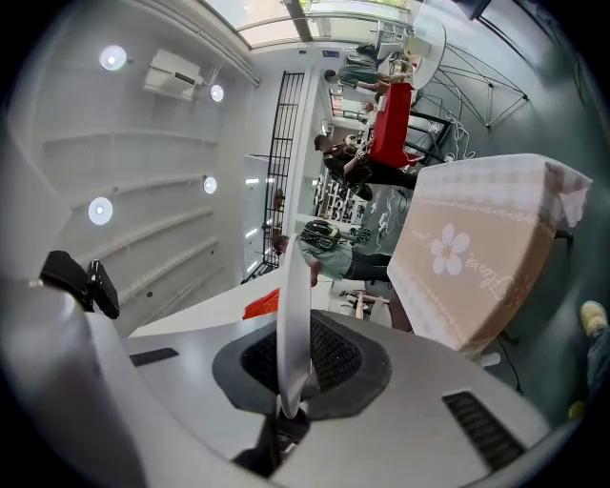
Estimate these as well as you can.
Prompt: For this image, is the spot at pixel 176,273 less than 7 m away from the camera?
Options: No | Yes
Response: Yes

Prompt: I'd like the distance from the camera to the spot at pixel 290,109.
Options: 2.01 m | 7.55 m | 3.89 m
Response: 3.89 m

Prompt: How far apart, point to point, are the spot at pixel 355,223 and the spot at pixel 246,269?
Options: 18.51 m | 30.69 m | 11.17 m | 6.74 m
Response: 6.74 m

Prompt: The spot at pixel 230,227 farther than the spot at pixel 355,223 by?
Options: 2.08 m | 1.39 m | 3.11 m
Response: 1.39 m

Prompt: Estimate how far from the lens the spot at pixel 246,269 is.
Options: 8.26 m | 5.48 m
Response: 8.26 m

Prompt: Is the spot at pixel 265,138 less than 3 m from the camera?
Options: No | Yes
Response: No

